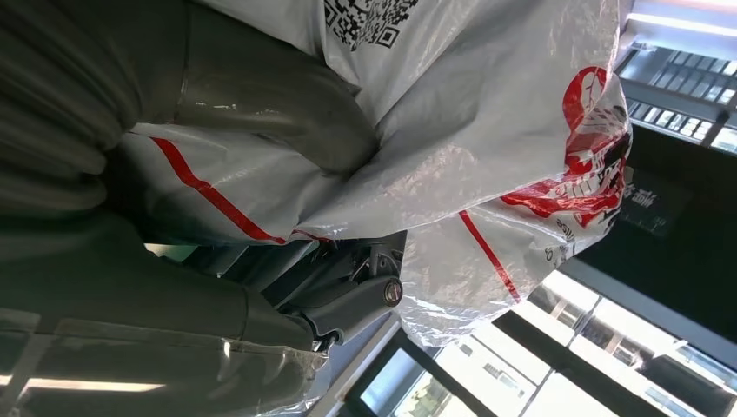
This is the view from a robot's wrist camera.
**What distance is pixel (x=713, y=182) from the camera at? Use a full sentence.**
Looking through the camera, pixel (x=713, y=182) is about 293 millimetres away.

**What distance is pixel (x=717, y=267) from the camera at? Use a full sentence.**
Looking through the camera, pixel (x=717, y=267) is about 267 millimetres away.

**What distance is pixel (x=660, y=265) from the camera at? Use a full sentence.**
Looking through the camera, pixel (x=660, y=265) is about 279 millimetres away.

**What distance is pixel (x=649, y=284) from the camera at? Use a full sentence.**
Looking through the camera, pixel (x=649, y=284) is about 276 millimetres away.

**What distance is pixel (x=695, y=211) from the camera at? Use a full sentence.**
Looking through the camera, pixel (x=695, y=211) is about 288 millimetres away.

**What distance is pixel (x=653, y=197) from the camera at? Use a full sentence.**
Looking through the camera, pixel (x=653, y=197) is about 303 millimetres away.

